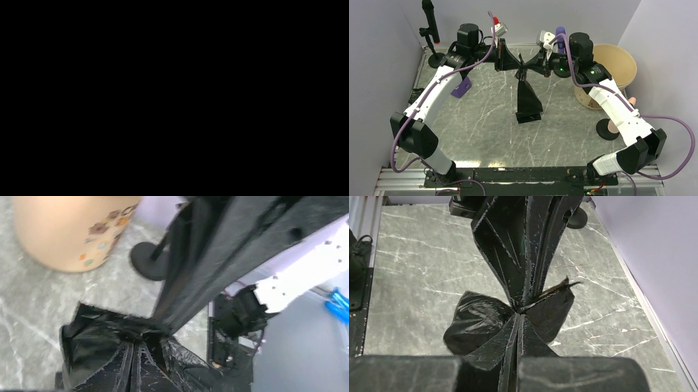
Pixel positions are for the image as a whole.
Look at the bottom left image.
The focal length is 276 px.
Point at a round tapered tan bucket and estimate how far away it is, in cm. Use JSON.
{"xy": [63, 220], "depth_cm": 42.6}
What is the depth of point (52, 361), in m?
0.469
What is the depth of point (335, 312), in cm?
91.6
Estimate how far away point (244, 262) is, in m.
0.128
